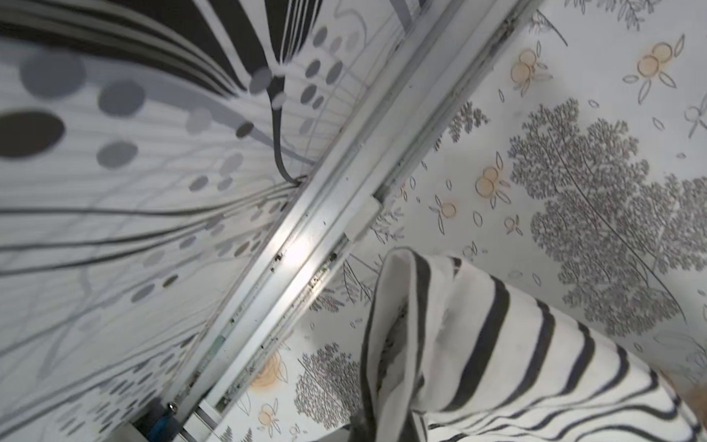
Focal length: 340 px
pixel x=440, y=50 camera depth ... 20.7 cm.
pixel x=279, y=77-to-pixel x=353, y=265 depth gap ... 7.8 cm.
pixel x=281, y=404 range from camera ... 25.4 cm.
range delta pixel x=191, y=430 minus pixel x=457, y=224 ... 10.1 cm.
distance camera to pixel x=442, y=234 ... 20.2 cm.
